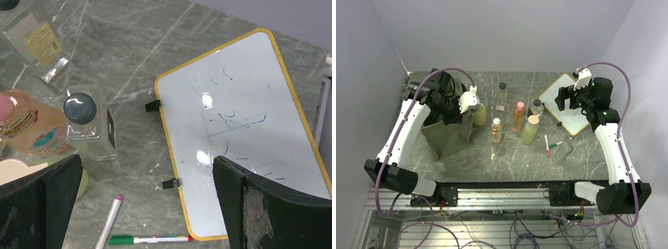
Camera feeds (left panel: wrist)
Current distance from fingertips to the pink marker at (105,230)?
28.1 centimetres
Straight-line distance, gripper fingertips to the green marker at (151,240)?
27.8 centimetres
